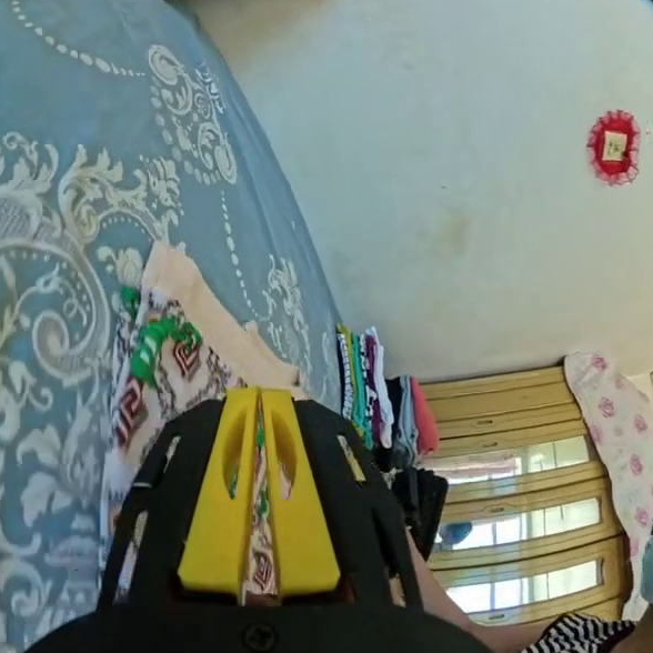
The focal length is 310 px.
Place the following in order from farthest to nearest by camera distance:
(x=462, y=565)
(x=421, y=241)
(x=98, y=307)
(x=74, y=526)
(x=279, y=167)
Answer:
(x=462, y=565) → (x=421, y=241) → (x=279, y=167) → (x=98, y=307) → (x=74, y=526)

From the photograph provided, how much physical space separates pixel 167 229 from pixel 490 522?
2070mm

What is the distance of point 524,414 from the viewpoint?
1.762 metres

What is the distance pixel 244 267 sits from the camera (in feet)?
1.519

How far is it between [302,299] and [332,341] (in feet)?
1.199

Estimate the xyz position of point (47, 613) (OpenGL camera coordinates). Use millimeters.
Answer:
(-138, -140, -65)

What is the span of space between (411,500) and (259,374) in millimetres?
1105

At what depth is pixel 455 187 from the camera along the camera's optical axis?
0.944m

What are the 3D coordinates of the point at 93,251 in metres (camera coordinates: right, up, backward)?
(-0.160, 0.063, -0.182)

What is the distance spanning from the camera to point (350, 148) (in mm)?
831

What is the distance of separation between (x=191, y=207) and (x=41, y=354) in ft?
0.873

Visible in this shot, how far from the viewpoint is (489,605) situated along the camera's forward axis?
3.965 feet

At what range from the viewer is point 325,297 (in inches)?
44.89

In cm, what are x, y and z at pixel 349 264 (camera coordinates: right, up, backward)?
(8.9, 23.4, -120.2)

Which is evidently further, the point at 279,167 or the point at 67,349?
the point at 279,167

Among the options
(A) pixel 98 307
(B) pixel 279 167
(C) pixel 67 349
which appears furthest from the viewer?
(B) pixel 279 167

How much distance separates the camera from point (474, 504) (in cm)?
156.8

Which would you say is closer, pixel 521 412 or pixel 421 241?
pixel 421 241

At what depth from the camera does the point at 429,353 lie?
178.0 cm

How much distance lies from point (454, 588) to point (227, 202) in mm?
2089

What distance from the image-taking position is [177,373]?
0.785 ft

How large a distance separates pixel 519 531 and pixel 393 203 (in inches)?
72.88

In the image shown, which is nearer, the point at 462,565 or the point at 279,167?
the point at 279,167
